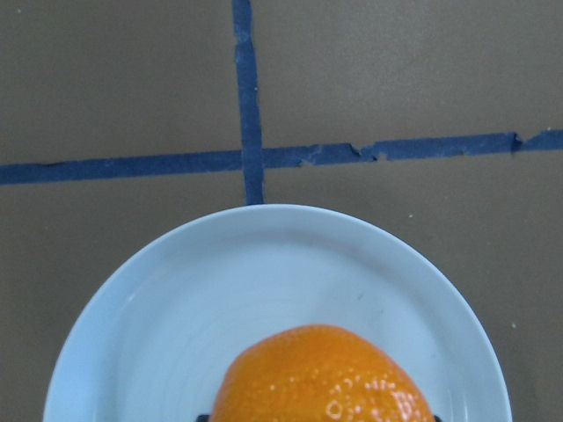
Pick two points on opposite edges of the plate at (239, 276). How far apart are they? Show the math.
Physical size ≈ 16.3 cm
Edges: (82, 313), (473, 313)
Apparent size = 473 - 82 = 391 px
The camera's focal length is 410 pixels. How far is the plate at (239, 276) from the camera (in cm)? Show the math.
Distance = focal length * physical size / apparent size = 410 * 16.3 / 391 = 17.1 cm
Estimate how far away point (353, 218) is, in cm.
17.4
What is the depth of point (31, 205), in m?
0.19
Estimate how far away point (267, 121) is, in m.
0.20
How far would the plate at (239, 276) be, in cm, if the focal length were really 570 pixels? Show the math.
Distance = focal length * physical size / apparent size = 570 * 16.3 / 391 = 23.8 cm
